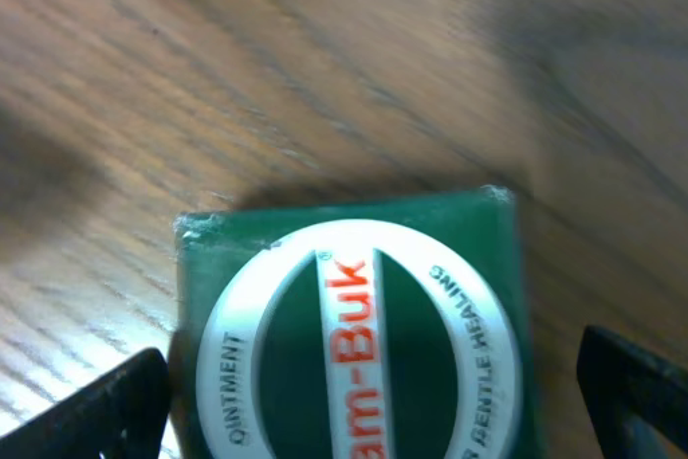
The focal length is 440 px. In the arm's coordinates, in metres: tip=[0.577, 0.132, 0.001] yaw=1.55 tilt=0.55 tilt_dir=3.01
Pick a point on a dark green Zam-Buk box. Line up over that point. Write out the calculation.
Dark green Zam-Buk box: at (357, 360)
Going straight down, the gripper lands at: (357, 375)
Error right in the image ≈ 0.000 m
Error up in the image ≈ 0.007 m
Image right, in the arm's axes = (cos(yaw), sin(yaw)) = (cos(1.55), sin(1.55)) = (0.021, 1.000)
Image up, in the arm's axes = (-sin(yaw), cos(yaw)) = (-1.000, 0.021)
Move = error right × image right + error up × image up = 0.000 × (0.021, 1.000) + 0.007 × (-1.000, 0.021) = (-0.007, 0.000) m
New position = tip + move = (0.577, 0.132) + (-0.007, 0.000) = (0.570, 0.132) m
Length of the move = √((-0.007)² + 0.000²) = 0.007 m
Lined up before moving (within 0.02 m)? 0.007 < 0.02, so yes
